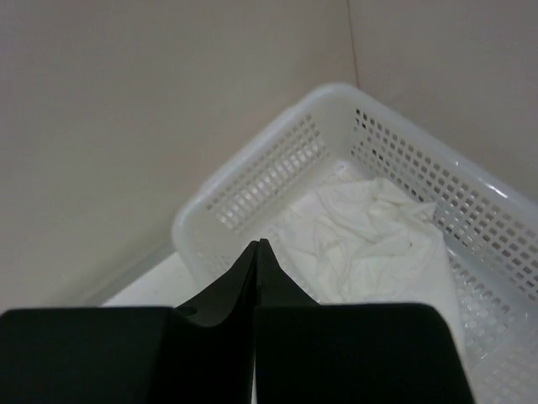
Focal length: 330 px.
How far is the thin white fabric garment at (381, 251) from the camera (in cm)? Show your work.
Physical span ≈ 20.5 cm
Opposite edges: (284, 212), (453, 281)
Span in pixels = √((453 − 284)² + (281 − 212)²) = 183 px
Depth = focal length × physical span / span in pixels = 330 × 20.5 / 183 = 37.0 cm
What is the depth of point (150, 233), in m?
0.454
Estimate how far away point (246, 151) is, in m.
0.368
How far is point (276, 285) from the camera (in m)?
0.093
